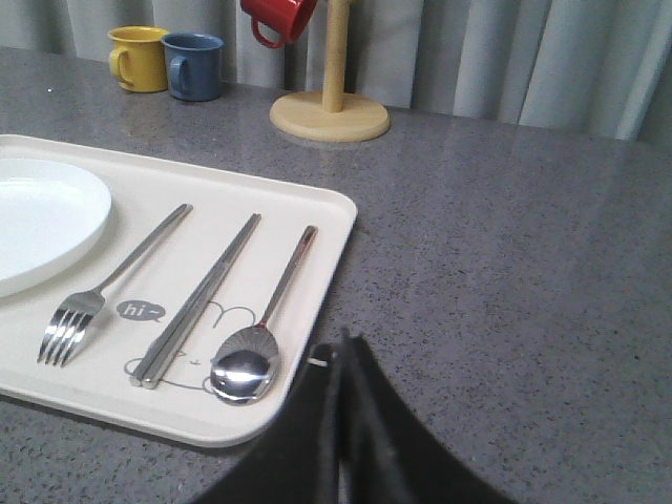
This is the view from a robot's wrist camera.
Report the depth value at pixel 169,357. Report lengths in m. 0.305 meters.
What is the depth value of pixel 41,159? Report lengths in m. 0.499 meters.
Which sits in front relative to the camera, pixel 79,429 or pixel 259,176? Pixel 79,429.
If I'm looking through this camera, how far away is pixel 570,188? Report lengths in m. 0.535 meters.
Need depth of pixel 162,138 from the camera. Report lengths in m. 0.567 meters.
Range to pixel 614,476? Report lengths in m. 0.264 meters.
